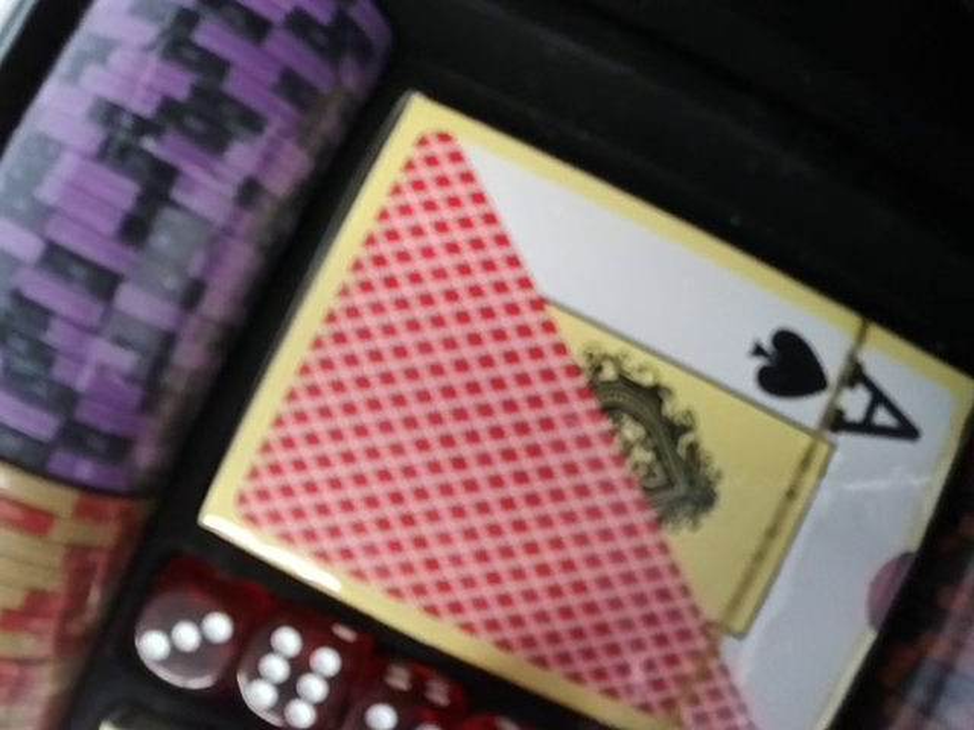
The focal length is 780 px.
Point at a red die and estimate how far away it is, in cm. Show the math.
Position in the image: (299, 668)
Opposite edges: (248, 646), (347, 693)
Span in the image = √((347 − 248)² + (693 − 646)²) = 110 px
Real span ≈ 1.5 cm
Distance = focal length × real span ÷ span in the image = 780 × 1.5 ÷ 110 = 10.6 cm
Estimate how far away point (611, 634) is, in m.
0.096
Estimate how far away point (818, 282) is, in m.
0.100
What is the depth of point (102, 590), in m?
0.094
